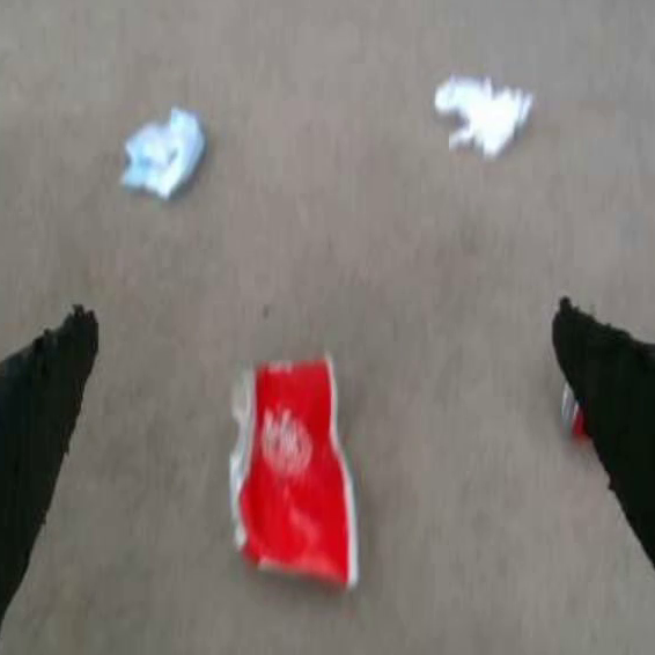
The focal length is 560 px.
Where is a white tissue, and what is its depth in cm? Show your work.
Position in the image: (492, 116)
Edge pixels: (434, 105), (521, 126)
Size in pixels = √((521 - 434)² + (126 - 105)²) = 89 px
True size ≈ 10.6 cm
Distance = focal length × true size / size in pixels = 560 × 10.6 / 89 = 66.7 cm
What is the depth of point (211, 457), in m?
0.479
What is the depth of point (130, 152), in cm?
70.2
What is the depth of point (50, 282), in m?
0.607
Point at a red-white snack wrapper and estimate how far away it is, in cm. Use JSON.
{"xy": [288, 469], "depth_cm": 42.6}
